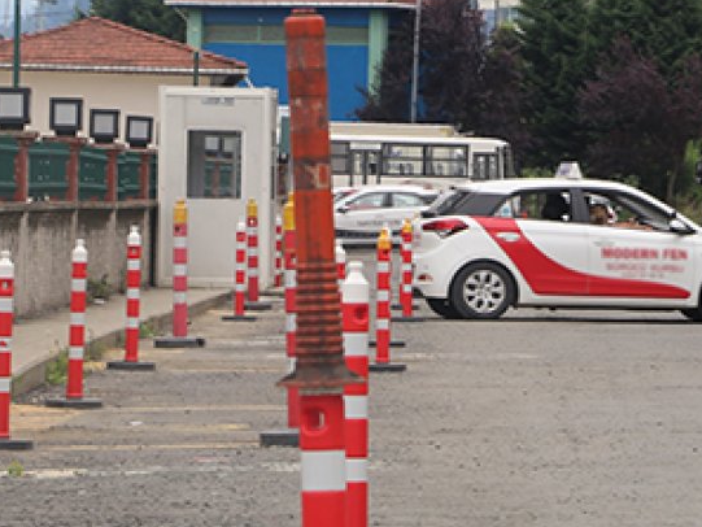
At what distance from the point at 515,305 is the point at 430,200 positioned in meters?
28.0

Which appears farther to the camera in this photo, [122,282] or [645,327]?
[122,282]

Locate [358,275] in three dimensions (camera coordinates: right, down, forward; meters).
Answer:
(0.03, 0.05, 9.19)

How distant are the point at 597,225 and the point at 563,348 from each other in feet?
15.3

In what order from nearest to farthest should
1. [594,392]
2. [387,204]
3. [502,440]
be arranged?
[502,440] < [594,392] < [387,204]

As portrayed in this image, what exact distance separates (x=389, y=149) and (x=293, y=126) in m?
60.2

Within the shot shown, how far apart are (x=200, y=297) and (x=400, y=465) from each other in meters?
17.6

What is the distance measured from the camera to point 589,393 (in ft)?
52.8

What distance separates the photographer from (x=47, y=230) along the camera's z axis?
83.9 ft

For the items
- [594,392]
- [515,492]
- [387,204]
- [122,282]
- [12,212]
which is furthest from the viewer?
[387,204]

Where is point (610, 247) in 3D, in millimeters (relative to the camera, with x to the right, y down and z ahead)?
(2798, -174, 25043)

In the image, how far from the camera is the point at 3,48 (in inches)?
2882

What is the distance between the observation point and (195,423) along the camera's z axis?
47.4 ft

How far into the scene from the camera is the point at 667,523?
9855mm

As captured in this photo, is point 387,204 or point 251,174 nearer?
point 251,174

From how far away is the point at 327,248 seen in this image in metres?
5.26

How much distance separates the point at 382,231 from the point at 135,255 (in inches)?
124

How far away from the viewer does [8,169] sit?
77.9 feet

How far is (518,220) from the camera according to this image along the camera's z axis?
25.3 m

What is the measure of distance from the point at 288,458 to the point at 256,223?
691 inches

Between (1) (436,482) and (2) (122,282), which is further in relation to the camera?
(2) (122,282)

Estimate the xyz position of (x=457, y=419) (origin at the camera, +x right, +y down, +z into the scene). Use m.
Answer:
(0.66, 0.96, 14.39)

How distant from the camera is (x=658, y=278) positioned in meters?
25.0
